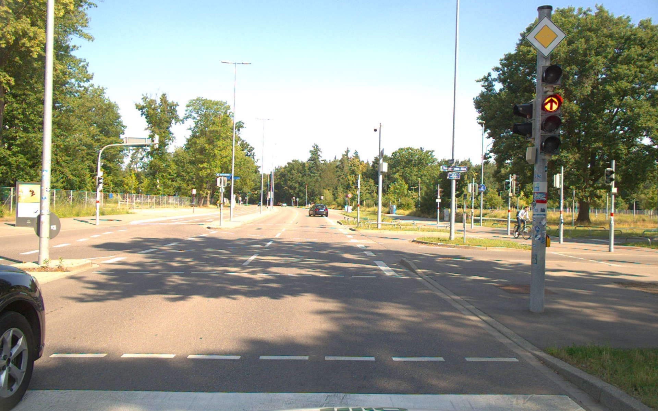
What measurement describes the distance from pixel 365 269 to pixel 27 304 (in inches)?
375

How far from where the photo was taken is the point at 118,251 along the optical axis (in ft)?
55.8

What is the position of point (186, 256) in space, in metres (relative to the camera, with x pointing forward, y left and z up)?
(15.69, 4.20, -1.45)

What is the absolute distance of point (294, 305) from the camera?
837 cm

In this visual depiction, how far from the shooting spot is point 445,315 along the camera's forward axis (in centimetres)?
776

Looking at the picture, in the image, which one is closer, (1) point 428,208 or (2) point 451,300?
(2) point 451,300

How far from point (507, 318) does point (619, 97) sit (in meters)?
54.7

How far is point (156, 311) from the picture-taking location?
25.5 feet

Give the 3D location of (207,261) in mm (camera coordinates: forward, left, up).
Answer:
(14314, 3283, -1458)

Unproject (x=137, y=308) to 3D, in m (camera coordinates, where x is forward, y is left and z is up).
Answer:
(7.97, 2.83, -1.46)

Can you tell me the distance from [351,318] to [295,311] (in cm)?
84

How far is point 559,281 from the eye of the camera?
11223 mm

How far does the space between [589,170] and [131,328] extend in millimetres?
52961

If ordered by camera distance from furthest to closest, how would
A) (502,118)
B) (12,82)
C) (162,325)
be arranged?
(502,118) > (12,82) > (162,325)

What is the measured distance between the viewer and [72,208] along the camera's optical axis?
50451 millimetres

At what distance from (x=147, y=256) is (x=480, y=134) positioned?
4590 centimetres

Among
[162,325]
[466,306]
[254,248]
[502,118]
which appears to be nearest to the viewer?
[162,325]

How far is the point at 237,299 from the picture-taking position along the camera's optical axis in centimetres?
871

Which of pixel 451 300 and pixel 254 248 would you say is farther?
pixel 254 248

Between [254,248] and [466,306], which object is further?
[254,248]

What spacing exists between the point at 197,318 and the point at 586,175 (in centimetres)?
4813

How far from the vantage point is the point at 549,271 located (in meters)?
12.9

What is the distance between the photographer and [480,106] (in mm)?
57212
